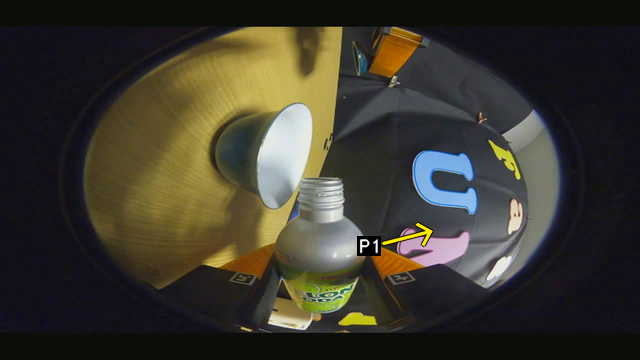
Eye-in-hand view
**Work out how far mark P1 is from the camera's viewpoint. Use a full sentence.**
The camera is separated from mark P1 by 42.0 centimetres.

